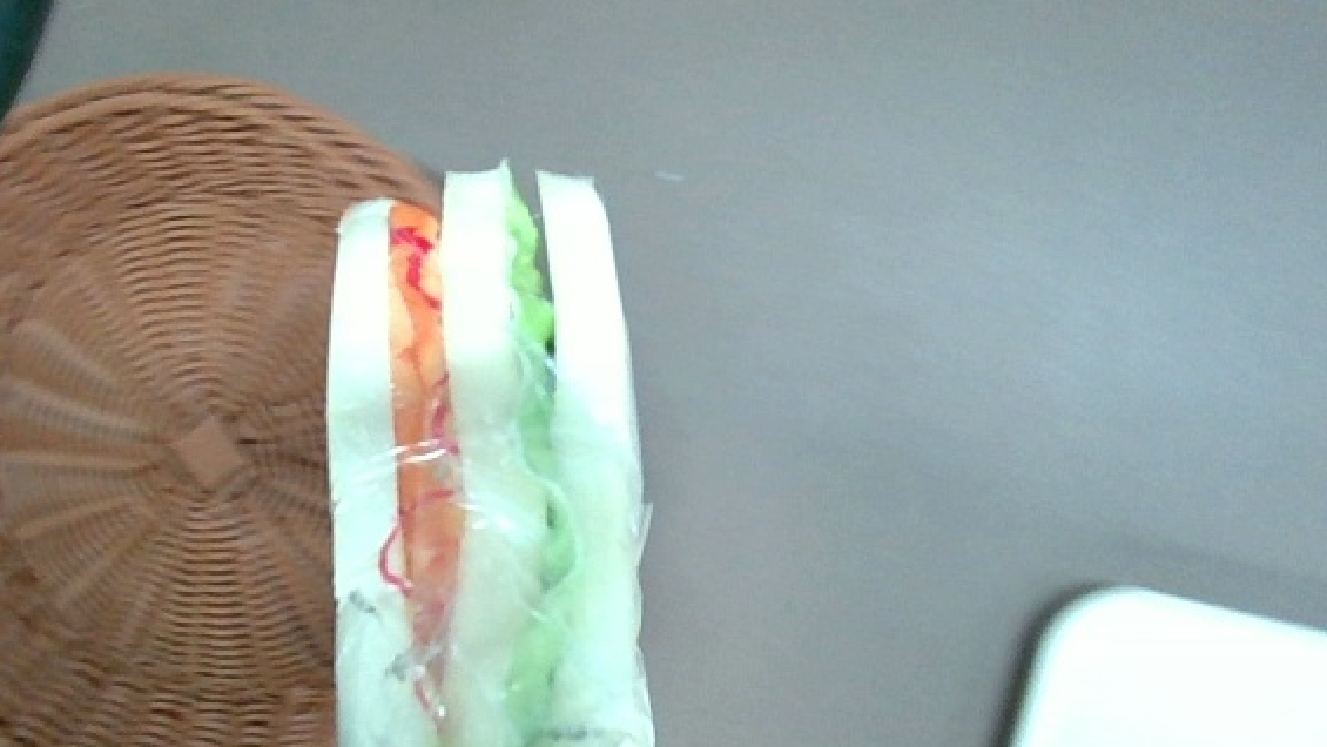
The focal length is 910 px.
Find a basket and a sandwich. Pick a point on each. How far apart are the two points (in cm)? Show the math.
Basket: pixel (85, 489), depth ≈ 39.6 cm
Sandwich: pixel (485, 560), depth ≈ 13.0 cm
Offset in the image plane ≈ 20.3 cm
Depth offset = 39.6 - 13.0 = 26.6 cm
Total distance = √(offset in the image plane² + depth offset²) = √(20.3² + 26.6²) = 33.5 cm
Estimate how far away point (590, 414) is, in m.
0.14
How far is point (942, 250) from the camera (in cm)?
36.3
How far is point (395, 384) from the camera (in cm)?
14.0
